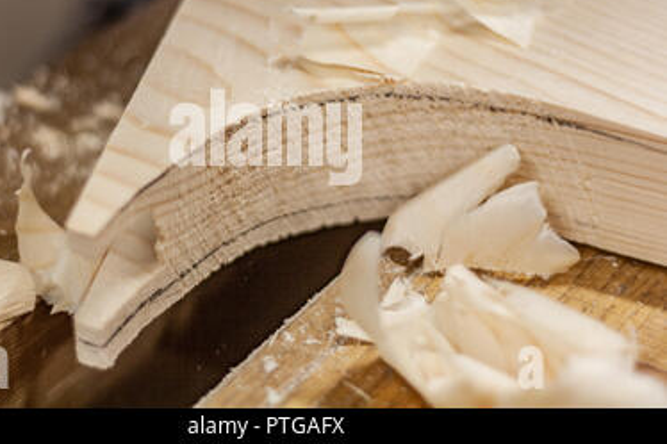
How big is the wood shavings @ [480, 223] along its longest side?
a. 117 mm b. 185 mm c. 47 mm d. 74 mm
c
